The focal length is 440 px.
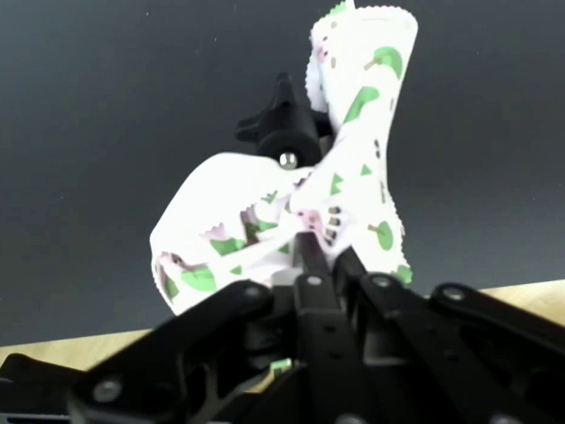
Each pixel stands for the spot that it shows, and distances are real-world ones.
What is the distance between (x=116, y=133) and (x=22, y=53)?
0.334ft

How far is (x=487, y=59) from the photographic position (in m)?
0.379

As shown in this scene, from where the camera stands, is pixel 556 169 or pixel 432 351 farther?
pixel 556 169

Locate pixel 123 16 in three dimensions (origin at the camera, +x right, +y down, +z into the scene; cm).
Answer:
(-13.0, -16.1, 35.2)

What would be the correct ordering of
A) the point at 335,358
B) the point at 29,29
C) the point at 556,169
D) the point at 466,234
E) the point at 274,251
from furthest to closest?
1. the point at 466,234
2. the point at 556,169
3. the point at 29,29
4. the point at 274,251
5. the point at 335,358

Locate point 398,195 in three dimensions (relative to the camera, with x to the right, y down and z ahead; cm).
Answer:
(11.3, -1.6, 44.5)

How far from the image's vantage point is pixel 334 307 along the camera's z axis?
11.1 cm

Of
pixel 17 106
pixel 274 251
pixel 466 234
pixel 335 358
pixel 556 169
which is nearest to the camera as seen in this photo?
pixel 335 358

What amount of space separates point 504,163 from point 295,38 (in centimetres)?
22.6

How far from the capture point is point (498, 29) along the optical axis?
36.7 cm

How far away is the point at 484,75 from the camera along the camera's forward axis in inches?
15.19

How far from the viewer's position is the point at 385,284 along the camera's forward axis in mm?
130

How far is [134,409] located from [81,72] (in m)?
0.367

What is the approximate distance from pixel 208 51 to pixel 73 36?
114 mm

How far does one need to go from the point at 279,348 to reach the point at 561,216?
434 mm

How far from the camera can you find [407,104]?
0.398 metres

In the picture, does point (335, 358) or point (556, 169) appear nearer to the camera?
point (335, 358)

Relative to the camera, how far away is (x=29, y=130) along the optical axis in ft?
1.316

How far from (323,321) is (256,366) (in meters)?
0.032

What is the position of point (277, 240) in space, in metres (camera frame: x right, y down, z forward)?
(-0.002, 0.011, 0.167)

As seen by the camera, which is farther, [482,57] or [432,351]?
[482,57]

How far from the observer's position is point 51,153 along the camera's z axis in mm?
414

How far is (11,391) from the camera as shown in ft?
1.060
